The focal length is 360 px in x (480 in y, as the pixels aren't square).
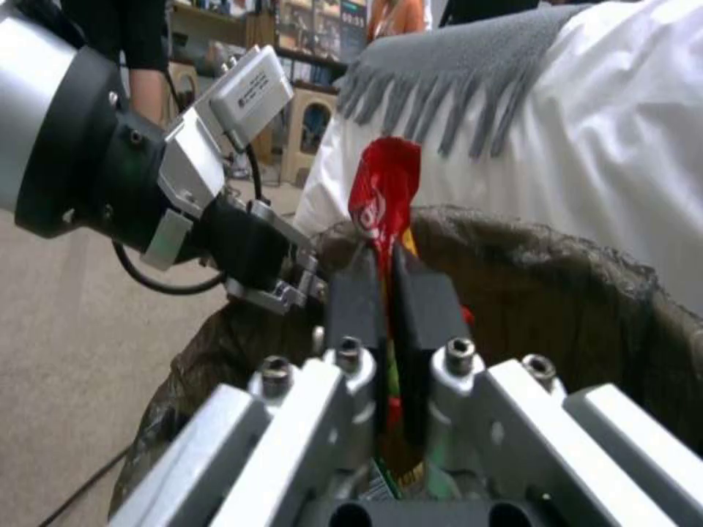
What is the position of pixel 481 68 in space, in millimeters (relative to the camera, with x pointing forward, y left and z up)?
(455, -168, 189)

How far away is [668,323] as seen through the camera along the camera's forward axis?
0.141 meters

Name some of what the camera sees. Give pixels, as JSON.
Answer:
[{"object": "small red wrapper", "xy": [385, 192]}]

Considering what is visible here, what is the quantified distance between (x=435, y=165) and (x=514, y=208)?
139 millimetres

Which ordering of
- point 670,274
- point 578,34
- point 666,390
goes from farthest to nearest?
point 578,34
point 670,274
point 666,390

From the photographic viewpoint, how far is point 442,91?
0.507m

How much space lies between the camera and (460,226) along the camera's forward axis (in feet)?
0.626

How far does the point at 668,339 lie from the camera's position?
14.0 centimetres

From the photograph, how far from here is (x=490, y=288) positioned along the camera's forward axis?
0.189 meters

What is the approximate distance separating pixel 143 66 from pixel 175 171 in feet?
4.724

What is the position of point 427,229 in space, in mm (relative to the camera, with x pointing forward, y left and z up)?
(196, -42, 14)

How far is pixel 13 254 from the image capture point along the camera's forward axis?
92.8cm

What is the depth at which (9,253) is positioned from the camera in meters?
0.926

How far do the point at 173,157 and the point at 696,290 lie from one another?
1.239 feet

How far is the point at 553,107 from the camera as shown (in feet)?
1.208

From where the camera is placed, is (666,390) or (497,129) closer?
(666,390)

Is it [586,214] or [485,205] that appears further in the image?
[485,205]

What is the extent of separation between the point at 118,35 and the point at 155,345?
3.410 feet
